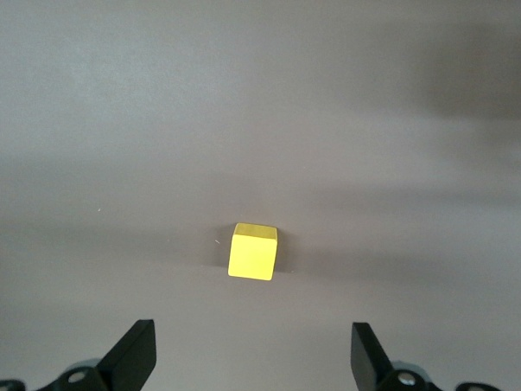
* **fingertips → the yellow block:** 20.4 cm
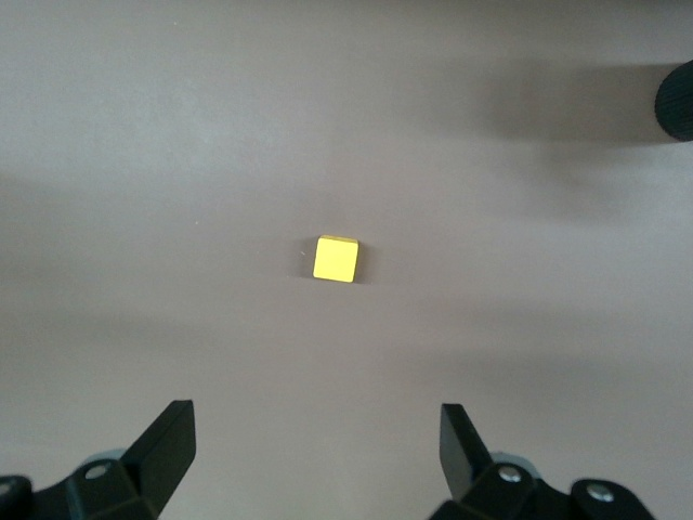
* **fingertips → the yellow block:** 35.9 cm
